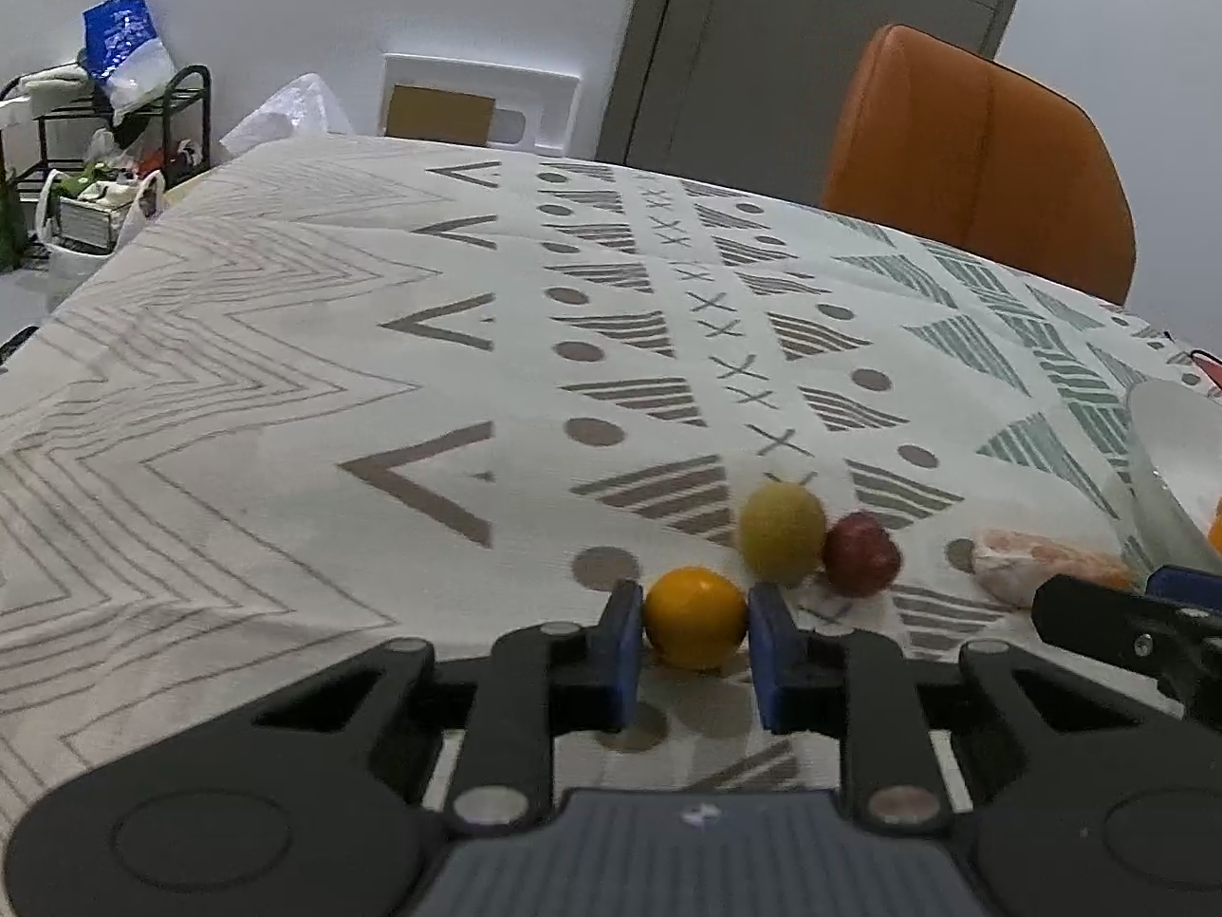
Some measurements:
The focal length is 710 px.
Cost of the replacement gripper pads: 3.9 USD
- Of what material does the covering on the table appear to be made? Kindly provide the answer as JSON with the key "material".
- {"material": "fabric"}
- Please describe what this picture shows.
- A black gripper holds a small round orange object above a patterned cloth, with other small fruit-like objects, part of a white bowl and an orange chair also in view.
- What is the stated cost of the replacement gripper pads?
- The stated cost of the replacement gripper pads is 3.9 USD.
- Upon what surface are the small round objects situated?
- A table covered with a patterned cloth.
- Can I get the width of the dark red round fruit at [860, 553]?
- 0.9 inches
